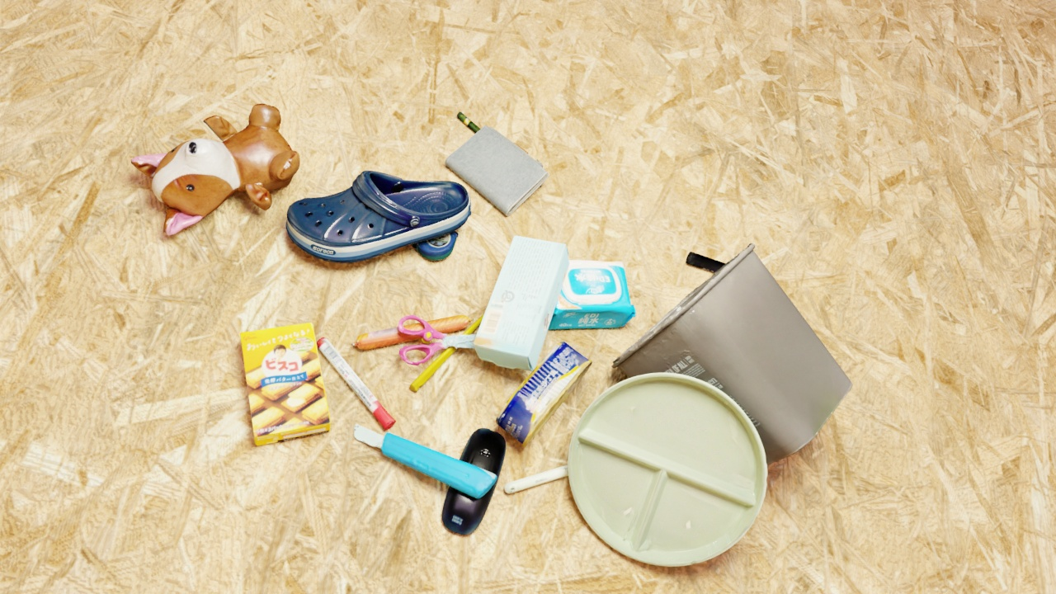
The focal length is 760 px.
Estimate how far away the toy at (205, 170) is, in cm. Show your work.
Edge pixels: (164, 227), (300, 161)
Physical size ≈ 20.1 cm
Size in pixels = sqrt((300 - 164)^2 + (227 - 161)^2) = 151 px
Depth = focal length * physical size / size in pixels = 760 * 20.1 / 151 = 101.2 cm
